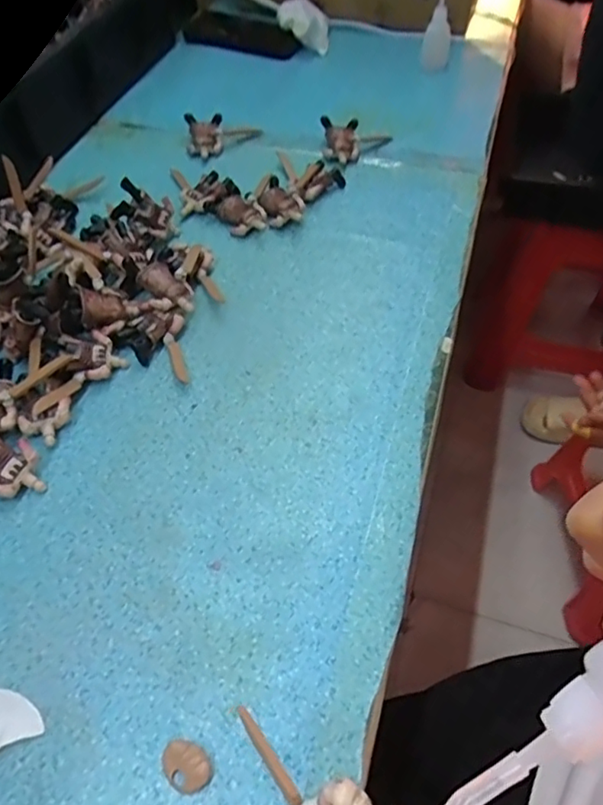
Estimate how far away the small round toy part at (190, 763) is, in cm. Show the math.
Edge pixels: (187, 740), (187, 795)
Real span ≈ 2.6 cm
Span in the image = 795 − 740 = 55 px
Focal length ≈ 570 px
Distance from the camera = focal length × real span / span in the image = 570 × 2.6 / 55 = 26.9 cm
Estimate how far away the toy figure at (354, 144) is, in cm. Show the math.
Edge pixels: (324, 134), (392, 140)
Real span ≈ 7.1 cm
Span in the image = √((392 − 324)² + (140 − 134)²) = 68 px
Distance from the camera = focal length × real span / span in the image = 570 × 7.1 / 68 = 59.5 cm
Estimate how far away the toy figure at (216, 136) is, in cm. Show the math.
Edge pixels: (188, 133), (262, 133)
Real span ≈ 7.8 cm
Span in the image = 262 − 188 = 74 px
Distance from the camera = focal length × real span / span in the image = 570 × 7.8 / 74 = 60.1 cm
